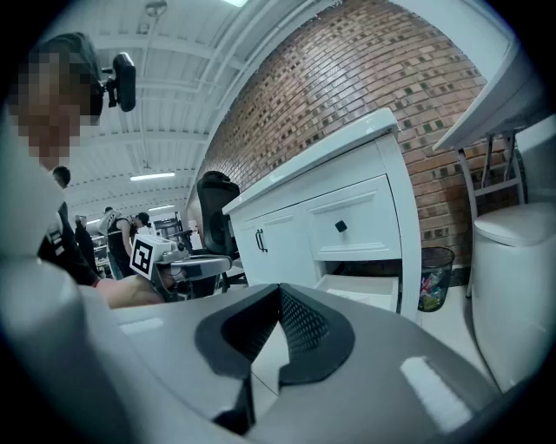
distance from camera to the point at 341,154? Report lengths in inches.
~12.4 in.
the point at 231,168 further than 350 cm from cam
No.
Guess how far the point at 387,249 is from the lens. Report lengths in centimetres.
~28.0 cm.
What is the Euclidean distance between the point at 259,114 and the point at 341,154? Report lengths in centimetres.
~126.4 cm.
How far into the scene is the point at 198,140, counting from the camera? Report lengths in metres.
~2.282 m.
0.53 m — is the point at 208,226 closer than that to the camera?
No.
